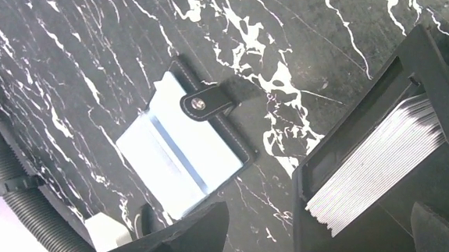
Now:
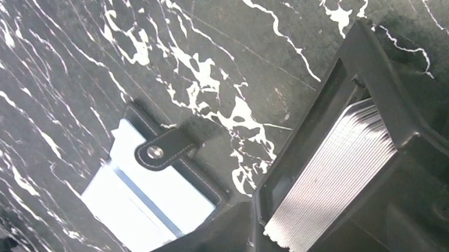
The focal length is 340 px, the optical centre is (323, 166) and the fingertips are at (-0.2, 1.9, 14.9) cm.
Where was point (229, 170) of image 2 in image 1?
[260, 131]
